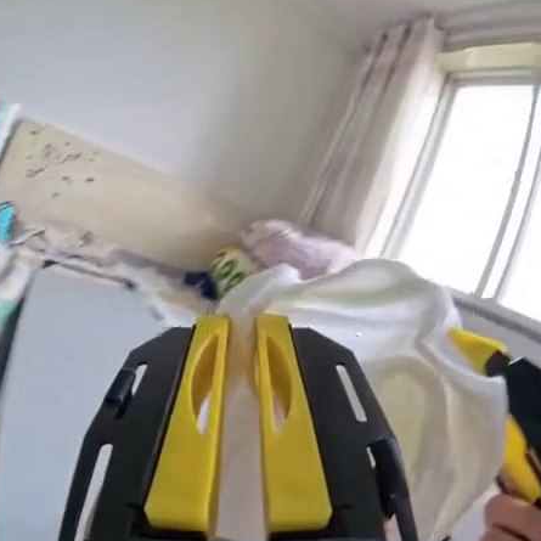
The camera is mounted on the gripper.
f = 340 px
farther from lens, the spot at (484, 117) or the spot at (388, 18)	the spot at (388, 18)
the spot at (474, 157) z-depth	2.82 meters
camera depth of the spot at (204, 20)	3.04 meters
further back: the spot at (326, 246) or the spot at (409, 100)	the spot at (409, 100)
